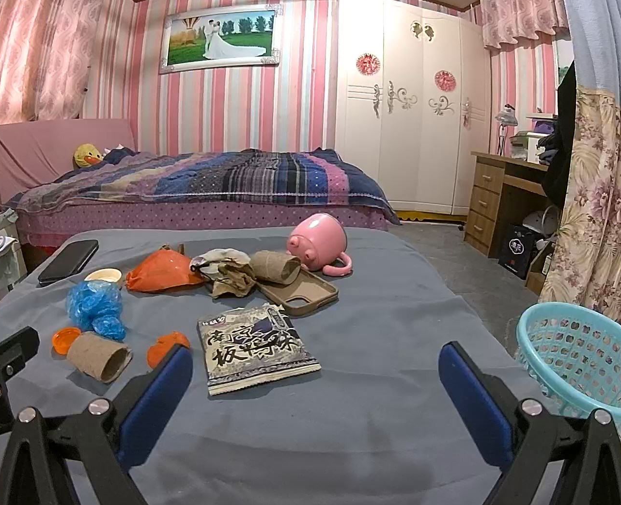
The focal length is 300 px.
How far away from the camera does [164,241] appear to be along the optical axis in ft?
1.671

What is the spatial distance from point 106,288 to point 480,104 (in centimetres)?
315.0

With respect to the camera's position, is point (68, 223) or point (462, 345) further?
point (68, 223)

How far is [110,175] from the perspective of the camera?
1.391m

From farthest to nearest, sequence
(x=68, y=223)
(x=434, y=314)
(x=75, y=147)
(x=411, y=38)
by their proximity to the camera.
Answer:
(x=411, y=38)
(x=75, y=147)
(x=68, y=223)
(x=434, y=314)

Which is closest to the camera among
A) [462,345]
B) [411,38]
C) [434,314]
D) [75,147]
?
[462,345]

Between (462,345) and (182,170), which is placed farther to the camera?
(182,170)

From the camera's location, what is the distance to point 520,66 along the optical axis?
69.97 inches

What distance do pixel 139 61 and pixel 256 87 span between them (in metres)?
1.464

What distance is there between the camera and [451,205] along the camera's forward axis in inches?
104.49

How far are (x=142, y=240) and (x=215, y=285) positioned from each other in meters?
0.258

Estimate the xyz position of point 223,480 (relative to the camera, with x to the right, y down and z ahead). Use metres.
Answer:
(-0.057, 0.148, 0.146)

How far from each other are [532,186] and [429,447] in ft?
5.952

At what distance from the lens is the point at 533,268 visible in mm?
1451

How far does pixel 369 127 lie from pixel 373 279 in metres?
2.296

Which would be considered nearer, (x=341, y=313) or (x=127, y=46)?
(x=341, y=313)

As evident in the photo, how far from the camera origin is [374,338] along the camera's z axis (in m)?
0.294

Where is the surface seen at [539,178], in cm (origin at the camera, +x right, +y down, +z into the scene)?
(140.5, -45.8, 139.3)

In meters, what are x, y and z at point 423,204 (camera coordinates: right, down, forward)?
(1.059, -0.454, 2.651)

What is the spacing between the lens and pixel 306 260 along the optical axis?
0.421m

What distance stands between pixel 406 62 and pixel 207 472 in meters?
2.889

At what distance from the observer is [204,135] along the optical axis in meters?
2.868

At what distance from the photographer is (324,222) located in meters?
0.438
